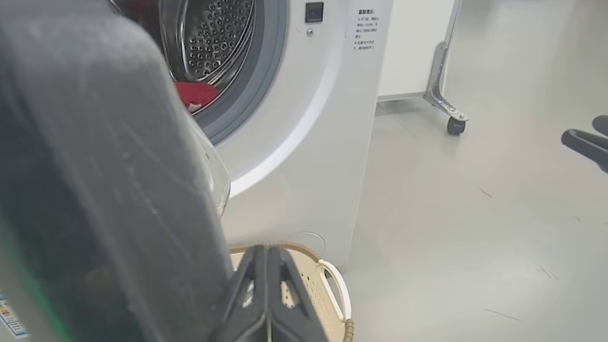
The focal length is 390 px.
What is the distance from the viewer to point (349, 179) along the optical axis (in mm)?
572

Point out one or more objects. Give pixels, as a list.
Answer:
- door (56, 189)

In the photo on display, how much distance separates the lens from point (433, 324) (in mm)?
634

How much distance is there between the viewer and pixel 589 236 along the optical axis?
2.793 ft

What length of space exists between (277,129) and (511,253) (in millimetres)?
567

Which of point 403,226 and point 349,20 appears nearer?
point 349,20

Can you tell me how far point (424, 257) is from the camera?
76.3cm

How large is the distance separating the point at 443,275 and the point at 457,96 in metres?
0.877

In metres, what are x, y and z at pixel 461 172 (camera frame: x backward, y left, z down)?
(-1.020, -0.389, 0.007)

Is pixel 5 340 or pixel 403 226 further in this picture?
pixel 403 226

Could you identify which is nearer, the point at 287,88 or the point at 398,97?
the point at 287,88

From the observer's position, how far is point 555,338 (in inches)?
24.94

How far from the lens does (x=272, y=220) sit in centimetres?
56.3

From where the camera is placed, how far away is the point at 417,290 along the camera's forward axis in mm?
692

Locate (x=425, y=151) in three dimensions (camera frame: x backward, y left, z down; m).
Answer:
(-1.097, -0.325, -0.050)

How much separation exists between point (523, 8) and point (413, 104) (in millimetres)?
1920

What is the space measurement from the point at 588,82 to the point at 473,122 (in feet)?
2.363

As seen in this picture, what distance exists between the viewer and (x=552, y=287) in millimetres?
726
